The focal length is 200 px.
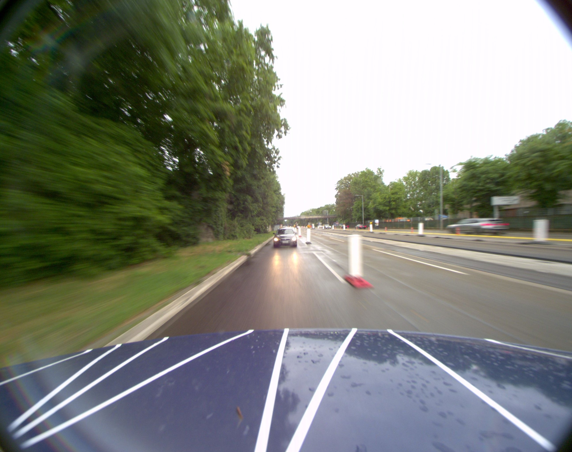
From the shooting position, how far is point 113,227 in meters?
5.57

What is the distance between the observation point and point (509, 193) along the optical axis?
24294 millimetres

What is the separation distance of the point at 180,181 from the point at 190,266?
19.5 feet

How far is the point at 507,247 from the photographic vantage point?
913cm

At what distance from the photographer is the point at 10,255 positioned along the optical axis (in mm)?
4234

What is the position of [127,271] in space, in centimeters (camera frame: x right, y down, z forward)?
(-555, 151, 701)

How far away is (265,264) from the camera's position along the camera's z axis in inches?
349

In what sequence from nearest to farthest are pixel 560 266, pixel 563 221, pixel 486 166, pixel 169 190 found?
pixel 560 266, pixel 169 190, pixel 563 221, pixel 486 166

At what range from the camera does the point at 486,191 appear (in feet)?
83.2

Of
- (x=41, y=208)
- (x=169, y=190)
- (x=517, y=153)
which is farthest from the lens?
(x=517, y=153)

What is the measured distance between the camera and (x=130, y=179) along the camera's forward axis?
6.15 meters

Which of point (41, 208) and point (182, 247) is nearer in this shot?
point (41, 208)

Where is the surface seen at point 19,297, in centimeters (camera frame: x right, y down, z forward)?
(-572, 149, 430)

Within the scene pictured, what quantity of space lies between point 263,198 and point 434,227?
30580 millimetres

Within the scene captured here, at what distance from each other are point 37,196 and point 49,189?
0.26 meters

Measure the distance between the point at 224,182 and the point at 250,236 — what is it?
1048 cm

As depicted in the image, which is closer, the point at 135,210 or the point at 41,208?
the point at 41,208

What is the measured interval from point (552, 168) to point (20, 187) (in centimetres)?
3622

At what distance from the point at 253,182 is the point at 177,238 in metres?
14.5

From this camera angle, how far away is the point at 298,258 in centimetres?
935

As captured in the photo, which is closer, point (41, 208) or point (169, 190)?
point (41, 208)

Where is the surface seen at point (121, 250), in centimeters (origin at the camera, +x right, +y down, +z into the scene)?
(-505, 68, 611)

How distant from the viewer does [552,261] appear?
6.67 meters
